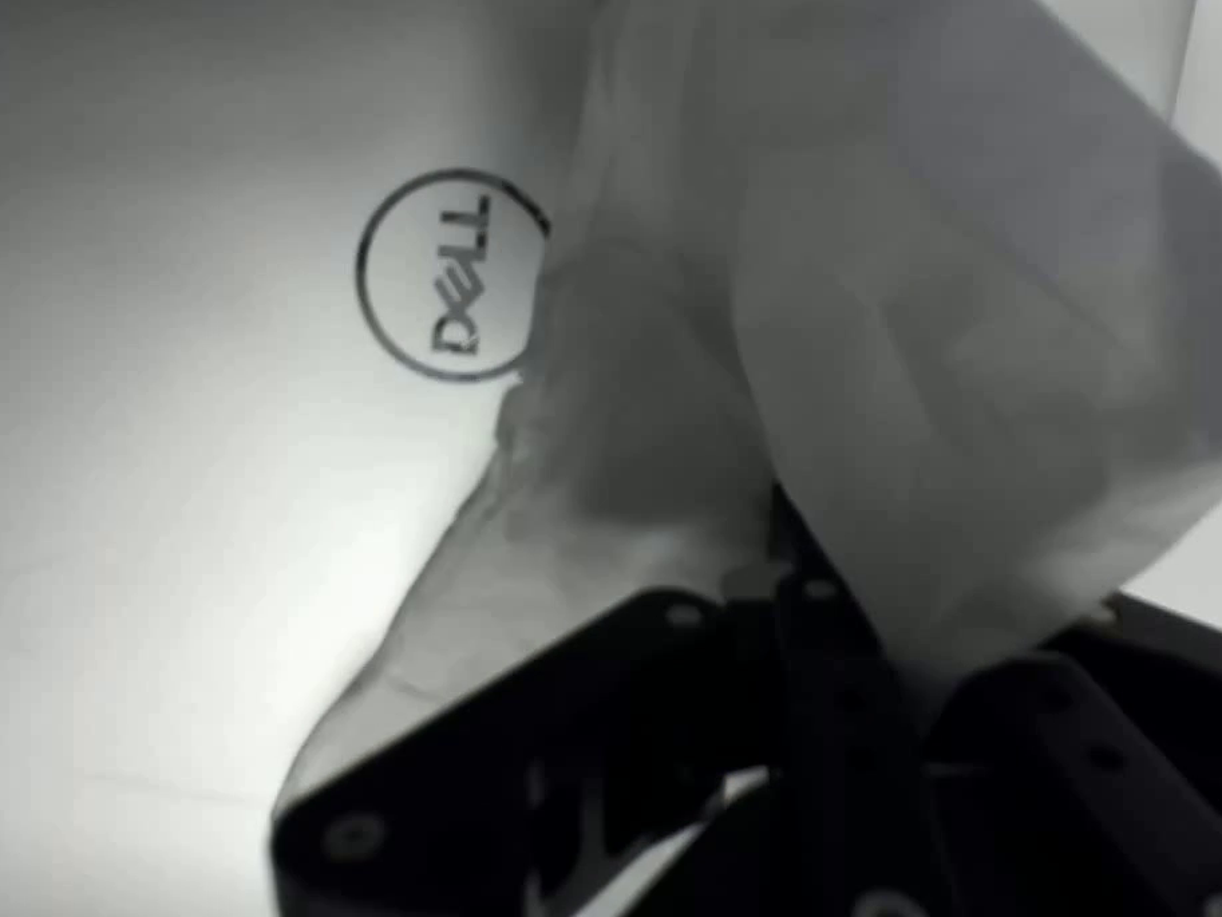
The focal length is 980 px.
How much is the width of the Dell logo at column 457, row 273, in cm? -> 3.3
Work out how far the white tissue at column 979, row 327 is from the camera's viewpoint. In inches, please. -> 4.7
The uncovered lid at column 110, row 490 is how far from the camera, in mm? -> 187
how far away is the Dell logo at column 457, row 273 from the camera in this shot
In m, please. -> 0.176
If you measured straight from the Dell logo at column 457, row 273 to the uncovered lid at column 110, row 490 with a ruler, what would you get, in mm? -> 79
